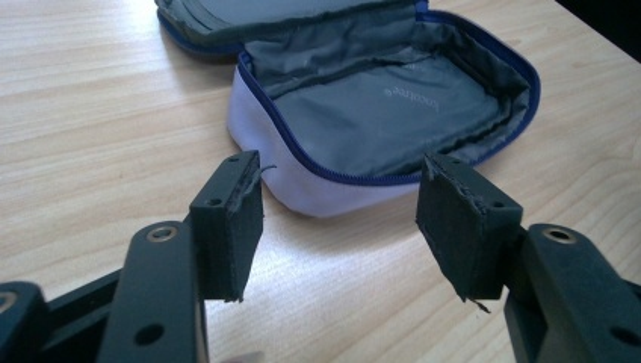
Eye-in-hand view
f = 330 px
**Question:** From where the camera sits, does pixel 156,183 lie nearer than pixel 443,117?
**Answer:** yep

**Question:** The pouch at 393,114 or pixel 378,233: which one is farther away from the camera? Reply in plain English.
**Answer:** When the pouch at 393,114 and pixel 378,233 are compared by camera distance, the farther is the pouch at 393,114.

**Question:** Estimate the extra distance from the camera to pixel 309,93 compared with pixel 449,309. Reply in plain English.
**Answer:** Along the optical axis, pixel 309,93 lies beyond pixel 449,309 by 5.2 centimeters.

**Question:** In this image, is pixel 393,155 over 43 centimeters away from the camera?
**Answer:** nope

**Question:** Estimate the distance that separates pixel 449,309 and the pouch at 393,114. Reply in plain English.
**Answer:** The real-world distance between pixel 449,309 and the pouch at 393,114 is approximately 13.4 centimeters.

